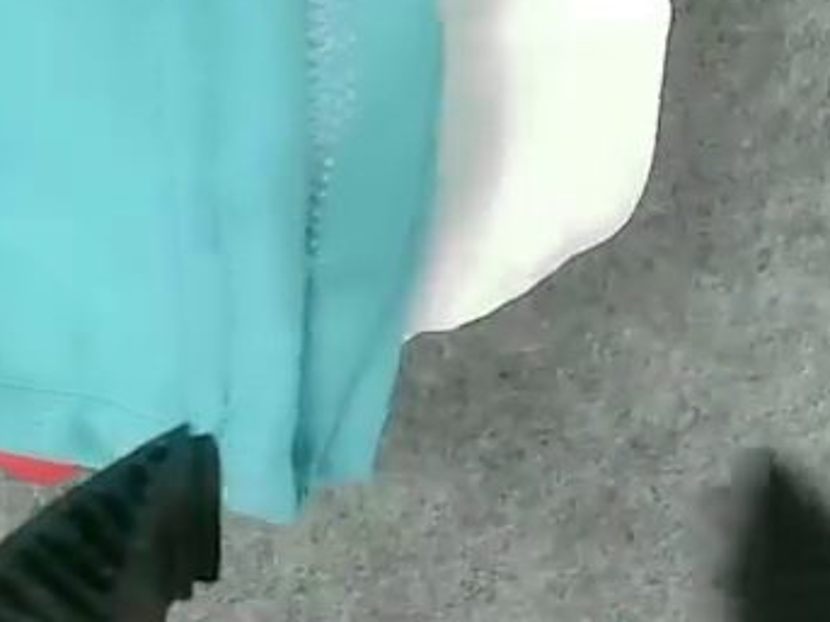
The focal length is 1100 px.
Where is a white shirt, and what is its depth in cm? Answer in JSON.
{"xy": [548, 68], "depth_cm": 15.8}
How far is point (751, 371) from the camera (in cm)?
23.4
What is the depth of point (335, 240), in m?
0.158
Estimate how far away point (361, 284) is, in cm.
16.2
